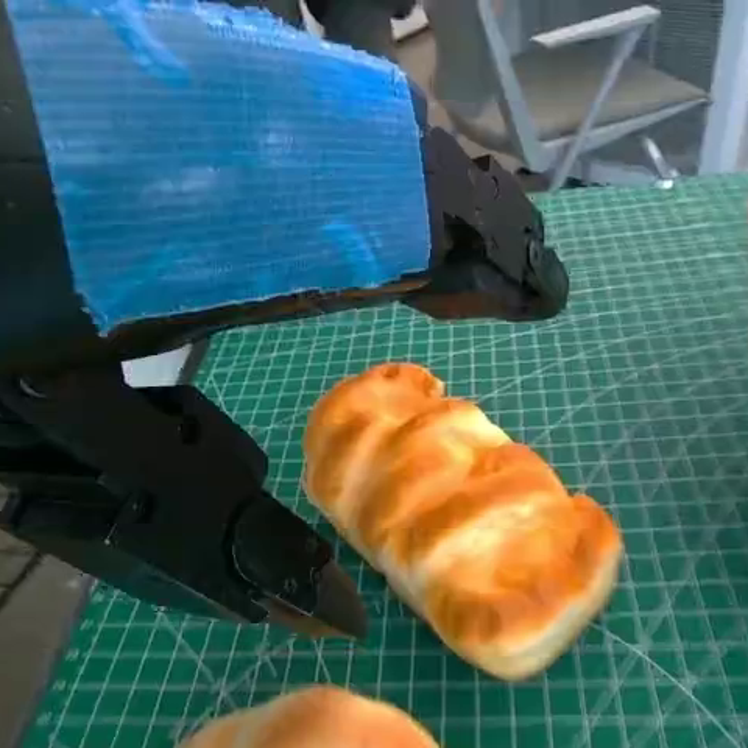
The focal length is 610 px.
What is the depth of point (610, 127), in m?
1.04
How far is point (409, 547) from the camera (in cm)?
16.6
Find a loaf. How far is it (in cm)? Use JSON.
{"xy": [454, 515], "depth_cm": 16.4}
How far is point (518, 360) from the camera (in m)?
0.27
